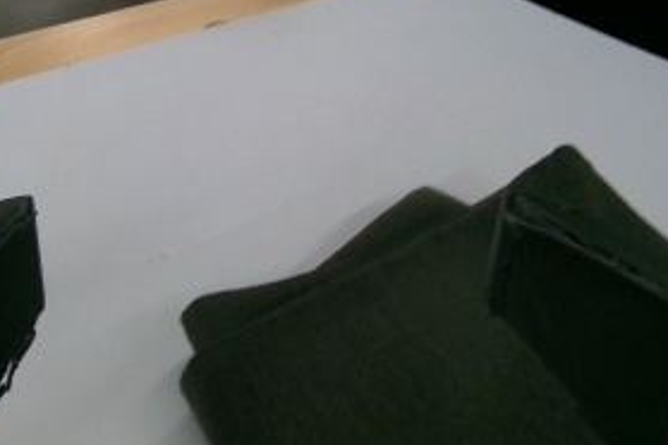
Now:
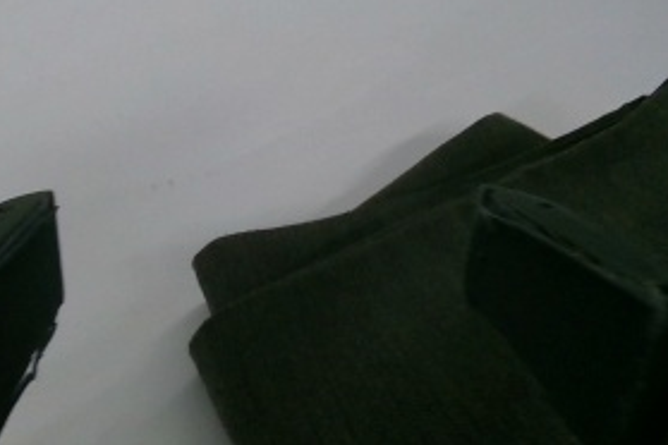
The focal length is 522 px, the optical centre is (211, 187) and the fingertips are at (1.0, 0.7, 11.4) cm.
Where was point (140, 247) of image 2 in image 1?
[137, 311]
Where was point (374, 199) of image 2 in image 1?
[331, 260]
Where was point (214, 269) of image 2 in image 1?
[198, 322]
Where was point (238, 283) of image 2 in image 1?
[216, 335]
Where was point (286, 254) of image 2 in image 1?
[255, 309]
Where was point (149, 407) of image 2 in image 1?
[146, 444]
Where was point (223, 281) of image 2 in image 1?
[204, 330]
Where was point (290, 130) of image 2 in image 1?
[261, 208]
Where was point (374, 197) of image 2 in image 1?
[330, 259]
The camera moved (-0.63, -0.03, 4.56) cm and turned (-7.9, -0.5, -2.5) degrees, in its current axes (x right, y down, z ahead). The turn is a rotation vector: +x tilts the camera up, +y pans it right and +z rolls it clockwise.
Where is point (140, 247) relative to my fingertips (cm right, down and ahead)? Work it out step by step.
In image 1: (137, 311)
Lens distortion: small
Corrected for the turn = (137, 311) rotated by (7.9, 0.5, 2.5) degrees = (140, 234)
Parallax in y = 234 - 247 = -13 px
Pixels from centre = 234 - 187 = 47 px
Depth = (focal length × move down - pixels from centre × move ahead) / parallax = (522 × (-0.03) - 47 × 4.56) / (-13) = (-15.66 - 214.32) / (-13) = -229.98 / (-13) = 17.7 cm
Right of the camera = (x - centre x) × depth / focal length = (140 - 211) × 17.7 / 522 = -2.4 cm
Down from the camera = (y - centre y) × depth / focal length = (247 - 187) × 17.7 / 522 = 2.0 cm
From the fingertips = (right, down, depth) - fingertips = (-2.4, 2.0, 17.7) - (1.0, 0.7, 11.4) = (-3.4, 1.3, 6.3) cm
Between the fingers? no
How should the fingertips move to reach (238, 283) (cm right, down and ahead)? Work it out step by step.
In image 1: (216, 335)
Lens distortion: small
Corrected for the turn = (216, 335) rotated by (7.9, 0.5, 2.5) degrees = (216, 260)
Parallax in y = 260 - 283 = -23 px
Pixels from centre = 260 - 187 = 73 px
Depth = (focal length × move down - pixels from centre × move ahead) / parallax = (522 × (-0.03) - 73 × 4.56) / (-23) = (-15.66 - 332.88) / (-23) = -348.54 / (-23) = 15.2 cm
Right of the camera = (x - centre x) × depth / focal length = (238 - 211) × 15.2 / 522 = 0.8 cm
Down from the camera = (y - centre y) × depth / focal length = (283 - 187) × 15.2 / 522 = 2.8 cm
From the fingertips = (right, down, depth) - fingertips = (0.8, 2.8, 15.2) - (1.0, 0.7, 11.4) = (-0.2, 2.1, 3.8) cm
Between the fingers? no
